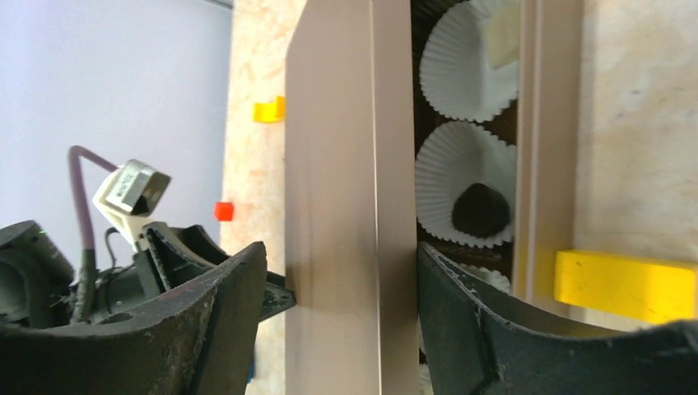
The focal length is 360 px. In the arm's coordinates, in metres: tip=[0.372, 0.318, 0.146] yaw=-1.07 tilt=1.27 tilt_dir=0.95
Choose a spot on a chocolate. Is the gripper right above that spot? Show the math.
Chocolate: at (480, 210)
Going straight down, the gripper lands at: (352, 249)
Offset right in the picture ≈ 0.001 m
Offset up in the picture ≈ 0.025 m
Picture right, in the arm's axes = (cos(yaw), sin(yaw)) = (cos(-1.07), sin(-1.07)) = (0.480, -0.877)
Picture up, in the arm's axes = (-sin(yaw), cos(yaw)) = (0.877, 0.480)
Move = offset right × picture right + offset up × picture up = 0.001 × (0.480, -0.877) + 0.025 × (0.877, 0.480) = (0.022, 0.011) m
Goal = tip + move = (0.372, 0.318) + (0.022, 0.011) = (0.394, 0.329) m
Length of the move = √(0.022² + 0.011²) = 0.025 m
Lined up (within 0.02 m)? 0.025 ≥ 0.02, so no
